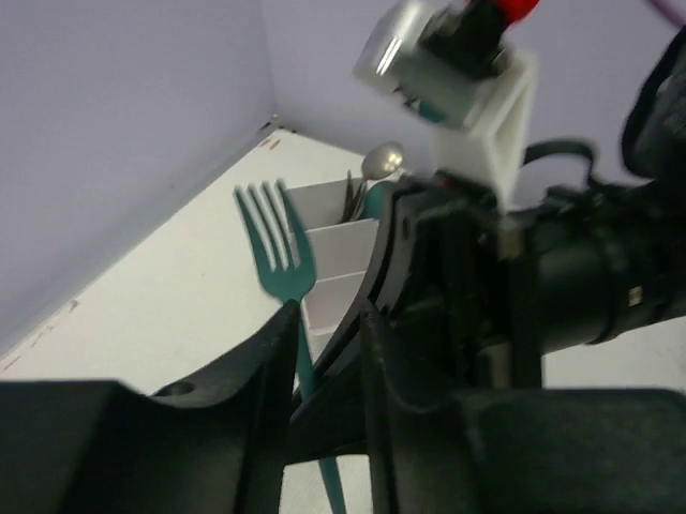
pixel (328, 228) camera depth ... 0.44 meters.
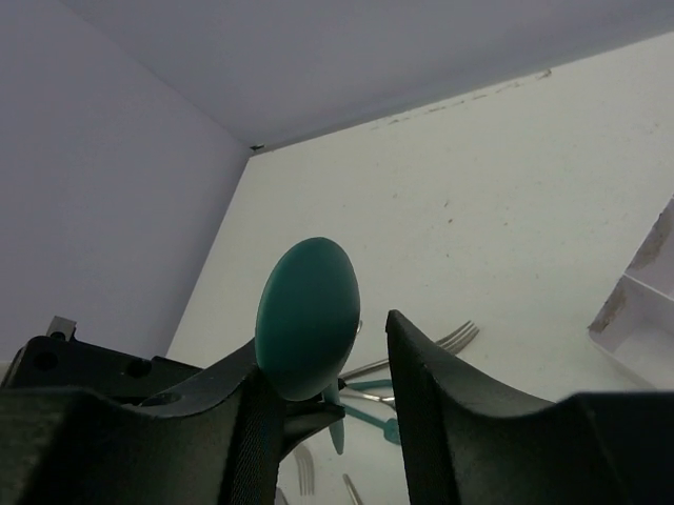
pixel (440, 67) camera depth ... 0.61 meters.
